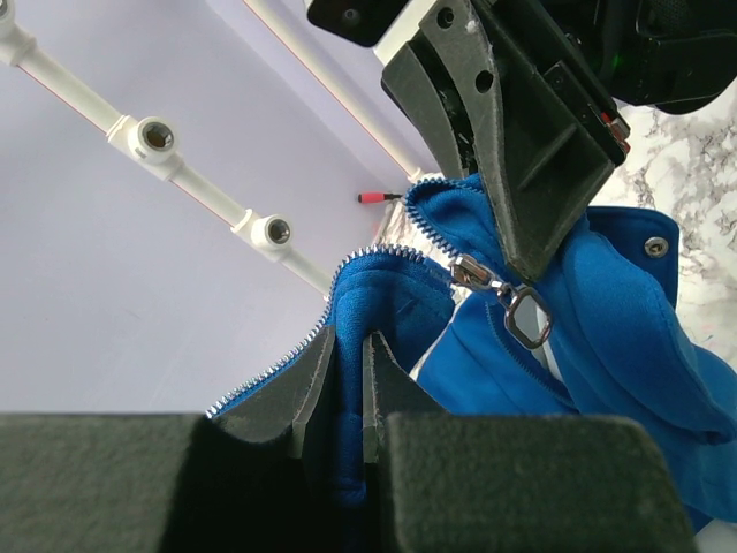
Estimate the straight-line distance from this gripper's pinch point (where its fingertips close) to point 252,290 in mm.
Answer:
648

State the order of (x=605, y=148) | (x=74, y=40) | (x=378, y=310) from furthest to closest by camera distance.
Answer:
(x=74, y=40) → (x=605, y=148) → (x=378, y=310)

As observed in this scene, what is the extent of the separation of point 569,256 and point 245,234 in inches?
16.10

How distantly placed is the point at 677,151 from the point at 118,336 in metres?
0.780

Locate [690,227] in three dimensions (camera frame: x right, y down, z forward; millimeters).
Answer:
(355, -61, 498)

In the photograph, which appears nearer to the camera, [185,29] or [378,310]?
[378,310]

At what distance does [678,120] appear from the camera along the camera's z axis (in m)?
0.600

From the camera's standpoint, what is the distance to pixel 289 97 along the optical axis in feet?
2.943

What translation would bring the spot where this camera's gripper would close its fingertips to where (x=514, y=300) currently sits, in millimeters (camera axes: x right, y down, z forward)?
(55, -13, 4)

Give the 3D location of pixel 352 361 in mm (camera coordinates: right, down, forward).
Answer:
(-5, 22, 127)

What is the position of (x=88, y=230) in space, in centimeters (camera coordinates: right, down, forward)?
(-38.7, -6.9, 60.9)

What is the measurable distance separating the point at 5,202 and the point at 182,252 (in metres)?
0.222

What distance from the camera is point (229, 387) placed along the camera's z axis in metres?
0.712

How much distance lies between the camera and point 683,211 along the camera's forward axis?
0.516 m

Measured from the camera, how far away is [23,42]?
0.378 metres

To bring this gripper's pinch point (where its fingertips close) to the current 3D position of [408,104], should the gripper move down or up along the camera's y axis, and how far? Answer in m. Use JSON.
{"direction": "up", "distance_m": 0.100}

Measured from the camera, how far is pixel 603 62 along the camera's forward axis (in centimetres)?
25.5

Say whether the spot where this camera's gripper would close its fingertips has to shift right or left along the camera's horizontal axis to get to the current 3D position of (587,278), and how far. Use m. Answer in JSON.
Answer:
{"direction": "right", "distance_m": 0.084}

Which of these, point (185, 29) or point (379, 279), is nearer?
point (379, 279)

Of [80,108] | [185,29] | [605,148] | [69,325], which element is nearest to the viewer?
[605,148]

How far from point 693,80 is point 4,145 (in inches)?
28.30

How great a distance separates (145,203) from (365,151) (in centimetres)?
47.8

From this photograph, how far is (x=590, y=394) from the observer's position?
0.585ft

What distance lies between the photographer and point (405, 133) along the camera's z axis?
2.999 feet

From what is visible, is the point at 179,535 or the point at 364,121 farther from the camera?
the point at 364,121

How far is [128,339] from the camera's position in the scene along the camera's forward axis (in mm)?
622

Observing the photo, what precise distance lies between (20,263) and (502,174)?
62.0 cm
